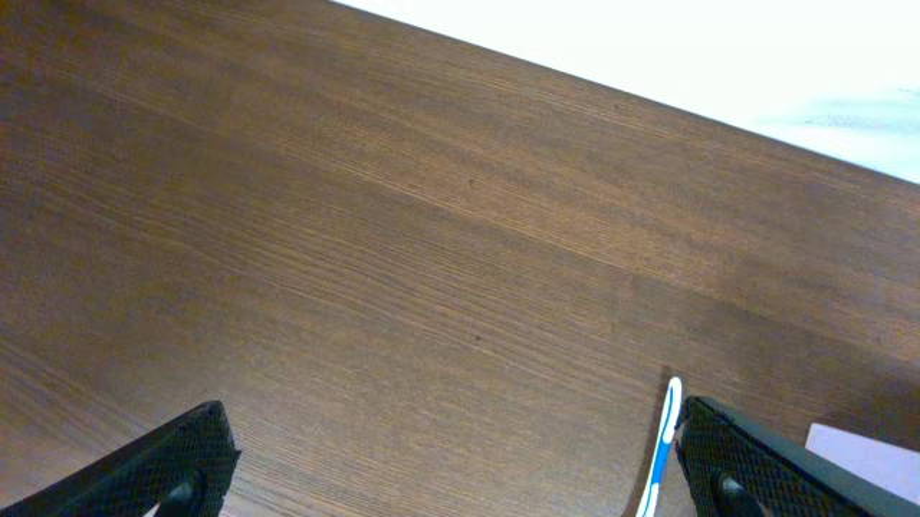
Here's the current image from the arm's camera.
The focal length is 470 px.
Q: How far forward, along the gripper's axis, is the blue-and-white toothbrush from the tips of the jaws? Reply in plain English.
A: Around 20.8 centimeters forward.
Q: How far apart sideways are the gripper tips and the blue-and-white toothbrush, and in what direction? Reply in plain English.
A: Roughly 16.4 centimeters to the right for the blue-and-white toothbrush.
